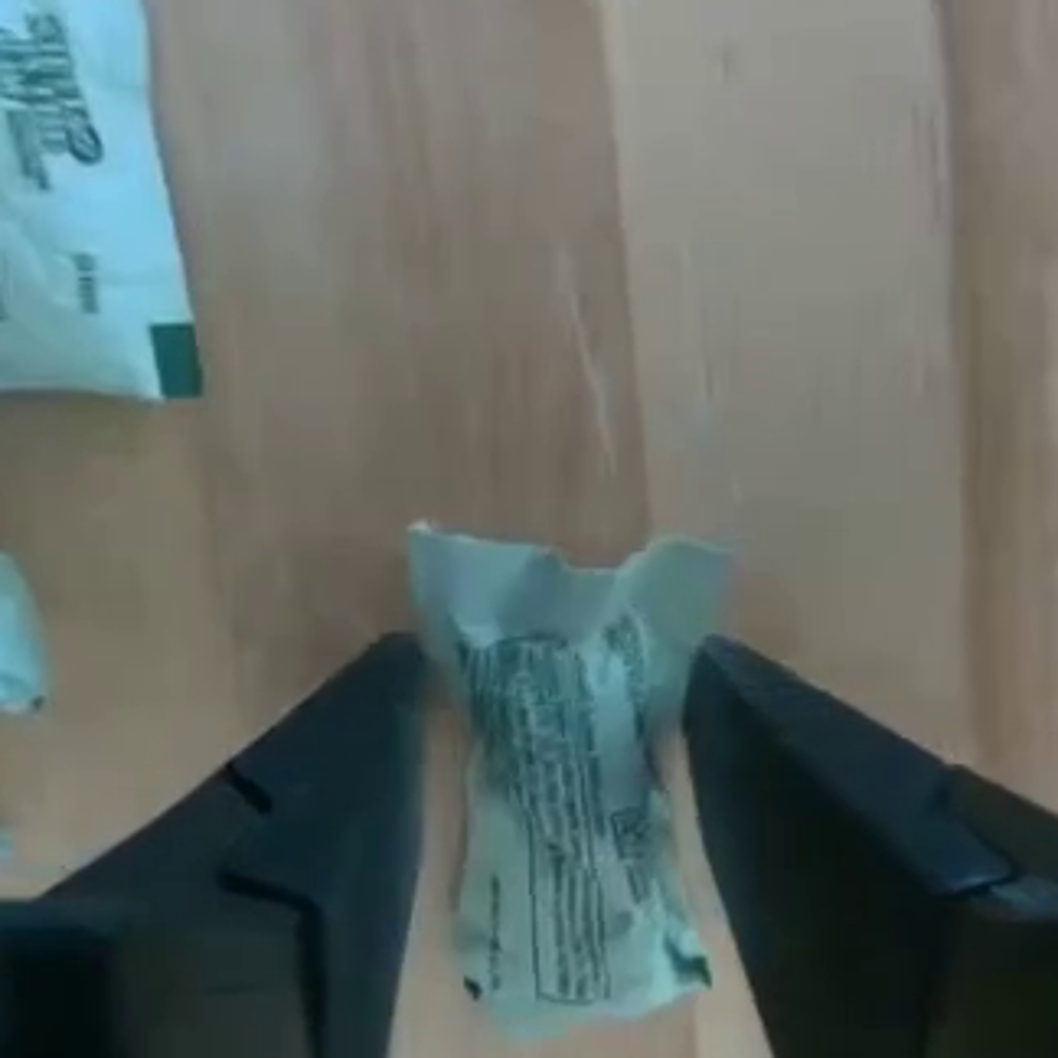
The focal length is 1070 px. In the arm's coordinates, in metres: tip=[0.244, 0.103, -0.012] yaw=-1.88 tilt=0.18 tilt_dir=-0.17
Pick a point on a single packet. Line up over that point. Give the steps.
Single packet: pixel (563, 782)
Spot straight below the gripper: (580, 694)
Error right in the picture: about -0.001 m
Error up in the picture: about -0.009 m
Picture right, in the arm's axes = (cos(yaw), sin(yaw)) = (cos(-1.88), sin(-1.88)) = (-0.304, -0.953)
Picture up, in the arm's axes = (-sin(yaw), cos(yaw)) = (0.953, -0.304)
Move = error right * picture right + error up * picture up = -0.001 * (-0.304, -0.953) + (-0.009) * (0.953, -0.304) = (-0.008, 0.004) m
Target = tip + move = (0.244, 0.103) + (-0.008, 0.004) = (0.236, 0.107) m
Distance to move = sqrt((-0.008)^2 + 0.004^2) = 0.009 m
Lined up to begin with (within 0.02 m)? 0.009 < 0.02, so yes
